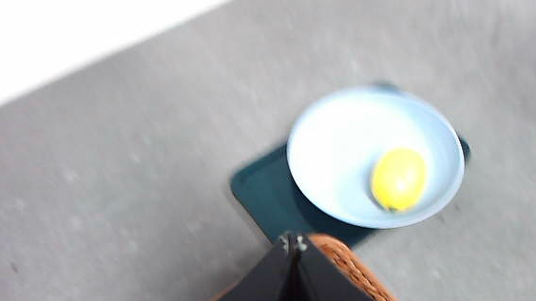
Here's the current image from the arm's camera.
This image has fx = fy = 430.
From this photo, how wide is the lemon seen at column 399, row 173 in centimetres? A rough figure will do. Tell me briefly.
The lemon seen at column 399, row 173: about 6cm.
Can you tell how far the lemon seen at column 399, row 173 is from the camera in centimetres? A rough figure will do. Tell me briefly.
45cm from the camera.
